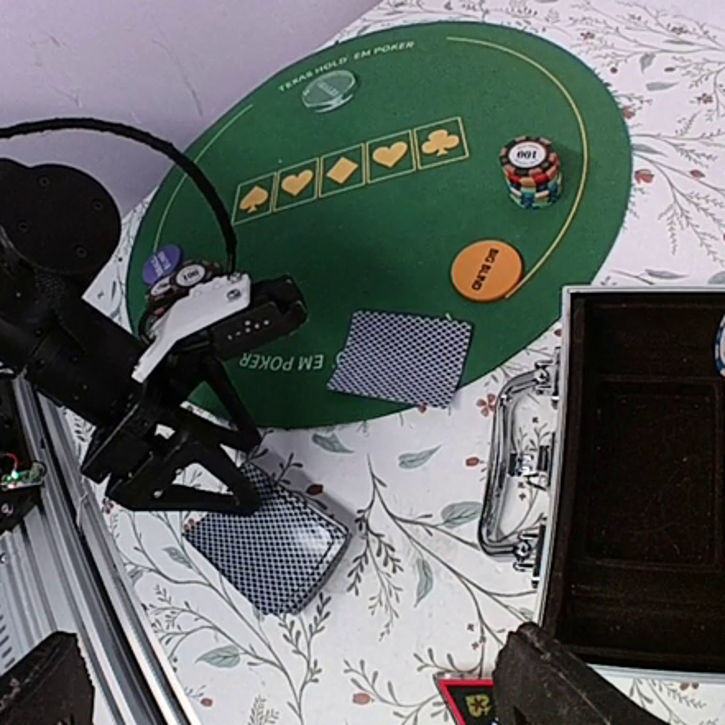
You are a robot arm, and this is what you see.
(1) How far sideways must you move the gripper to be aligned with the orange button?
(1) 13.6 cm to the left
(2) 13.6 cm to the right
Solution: 2
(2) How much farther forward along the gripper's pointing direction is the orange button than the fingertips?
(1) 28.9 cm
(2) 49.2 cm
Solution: 1
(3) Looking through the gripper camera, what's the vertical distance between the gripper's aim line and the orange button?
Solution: 0.4 cm up
